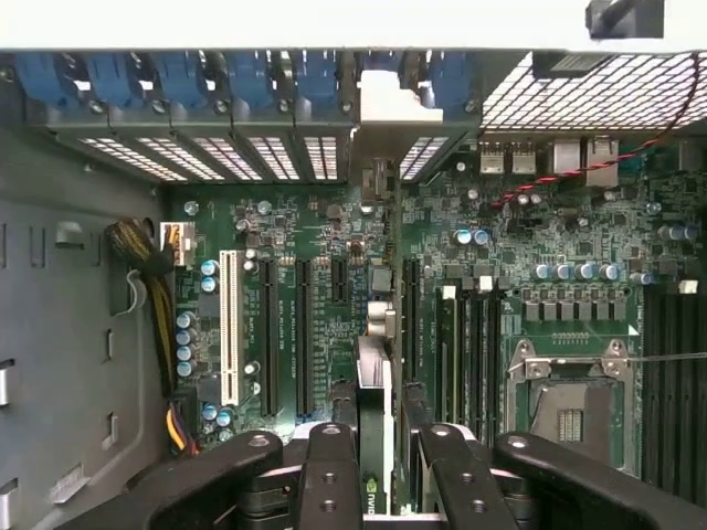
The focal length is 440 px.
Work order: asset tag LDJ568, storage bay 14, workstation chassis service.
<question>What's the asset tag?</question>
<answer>The asset tag is LDJ568.</answer>
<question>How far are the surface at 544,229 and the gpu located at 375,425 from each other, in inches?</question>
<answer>roughly 6.8 inches</answer>
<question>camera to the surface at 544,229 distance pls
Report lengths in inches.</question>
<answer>roughly 9.9 inches</answer>
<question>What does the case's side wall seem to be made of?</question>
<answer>Grey sheet metal</answer>
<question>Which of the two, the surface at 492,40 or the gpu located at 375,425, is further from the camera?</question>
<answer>the gpu located at 375,425</answer>
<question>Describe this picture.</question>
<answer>A robot gripper holds a card upright over a green circuit board inside an open metal computer case.</answer>
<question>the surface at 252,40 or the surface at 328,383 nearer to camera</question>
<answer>the surface at 252,40</answer>
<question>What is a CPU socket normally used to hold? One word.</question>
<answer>Processor</answer>
